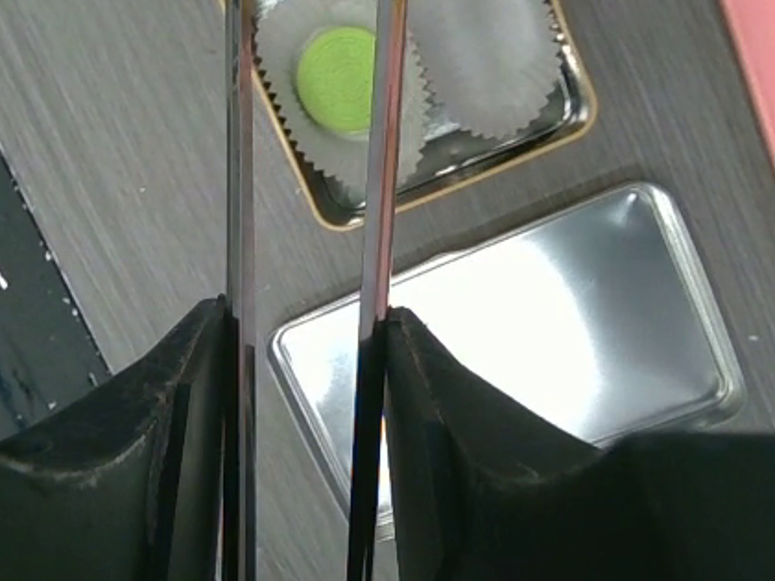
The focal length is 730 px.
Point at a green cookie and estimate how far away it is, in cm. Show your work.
Position in the image: (334, 71)
Edges: (332, 129), (336, 28)
Apparent span = sqrt((336 - 332)^2 + (129 - 28)^2) = 101 px
True span ≈ 4.2 cm
Distance from the camera = focal length * true span / apparent span = 730 * 4.2 / 101 = 30.4 cm
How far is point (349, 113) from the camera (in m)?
0.31
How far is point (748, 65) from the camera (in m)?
0.29
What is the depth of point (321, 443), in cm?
35.8
